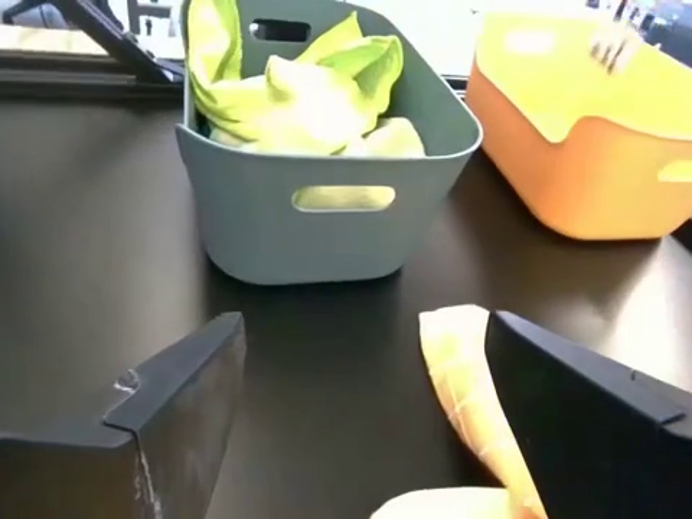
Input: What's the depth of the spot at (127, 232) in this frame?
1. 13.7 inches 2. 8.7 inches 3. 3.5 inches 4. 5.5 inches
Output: 1. 13.7 inches
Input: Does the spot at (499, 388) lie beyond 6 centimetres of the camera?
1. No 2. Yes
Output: 2. Yes
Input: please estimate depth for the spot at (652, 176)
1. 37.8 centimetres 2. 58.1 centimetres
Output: 1. 37.8 centimetres
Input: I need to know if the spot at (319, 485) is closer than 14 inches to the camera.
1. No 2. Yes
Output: 2. Yes
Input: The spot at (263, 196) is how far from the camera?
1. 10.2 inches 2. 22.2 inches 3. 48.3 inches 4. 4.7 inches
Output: 1. 10.2 inches
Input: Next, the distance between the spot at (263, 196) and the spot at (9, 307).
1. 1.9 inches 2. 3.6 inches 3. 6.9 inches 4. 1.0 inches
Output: 3. 6.9 inches
